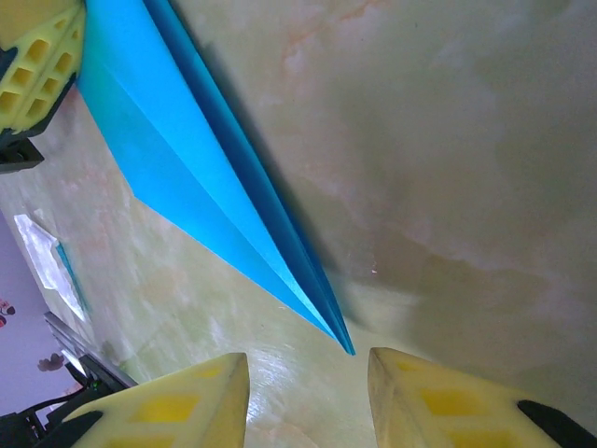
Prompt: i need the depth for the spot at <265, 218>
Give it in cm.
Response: 11 cm.

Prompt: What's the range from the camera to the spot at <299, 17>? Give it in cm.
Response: 8 cm.

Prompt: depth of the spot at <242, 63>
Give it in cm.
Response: 10 cm.

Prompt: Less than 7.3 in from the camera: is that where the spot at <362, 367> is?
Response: Yep.

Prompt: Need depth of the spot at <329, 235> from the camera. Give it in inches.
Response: 4 in.

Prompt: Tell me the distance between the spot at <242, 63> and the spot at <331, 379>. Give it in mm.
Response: 108 mm.

